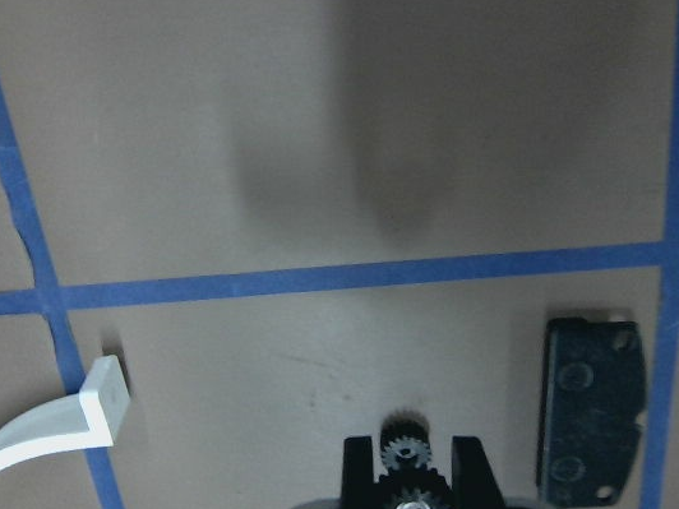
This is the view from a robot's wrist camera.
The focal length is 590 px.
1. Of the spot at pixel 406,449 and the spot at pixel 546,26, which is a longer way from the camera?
the spot at pixel 406,449
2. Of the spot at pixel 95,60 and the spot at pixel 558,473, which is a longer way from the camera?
the spot at pixel 558,473
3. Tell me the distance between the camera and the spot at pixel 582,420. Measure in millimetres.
238 mm
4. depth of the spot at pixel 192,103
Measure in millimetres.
207 mm
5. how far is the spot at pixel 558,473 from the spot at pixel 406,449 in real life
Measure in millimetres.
66 mm
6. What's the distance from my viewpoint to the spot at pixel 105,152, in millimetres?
213 mm
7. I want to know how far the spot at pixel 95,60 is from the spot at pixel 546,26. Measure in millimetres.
152 mm
